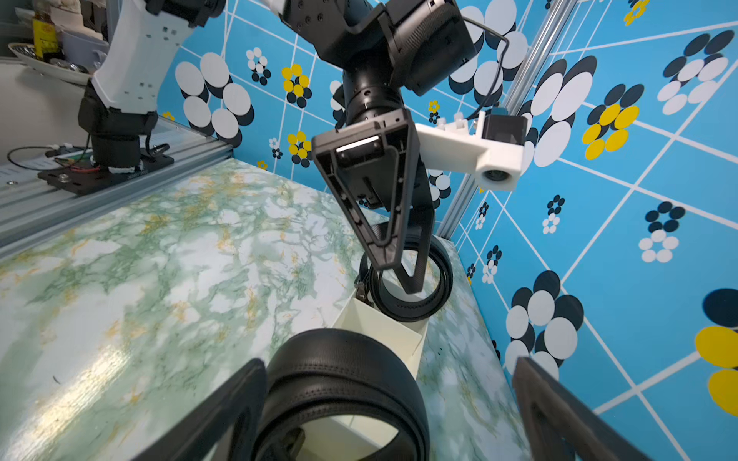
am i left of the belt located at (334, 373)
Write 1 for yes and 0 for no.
0

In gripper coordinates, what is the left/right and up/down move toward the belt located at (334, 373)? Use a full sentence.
It's 32 mm left and 66 mm down in the gripper's frame.

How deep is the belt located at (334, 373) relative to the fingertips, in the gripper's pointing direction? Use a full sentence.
The belt located at (334, 373) lies ahead of the gripper tips, along the gripper axis, by 46 mm.

